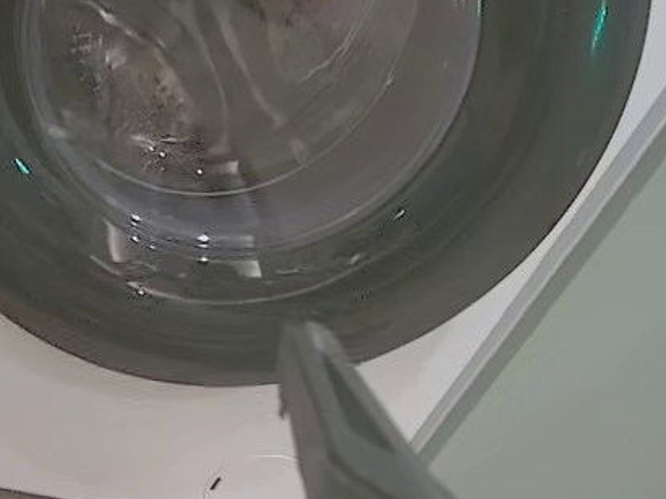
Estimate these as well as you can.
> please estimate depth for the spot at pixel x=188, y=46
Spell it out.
five hundred forty-eight millimetres
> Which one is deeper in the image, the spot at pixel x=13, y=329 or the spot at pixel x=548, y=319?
the spot at pixel x=548, y=319
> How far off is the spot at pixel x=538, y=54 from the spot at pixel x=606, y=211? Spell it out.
one hundred ninety-eight millimetres
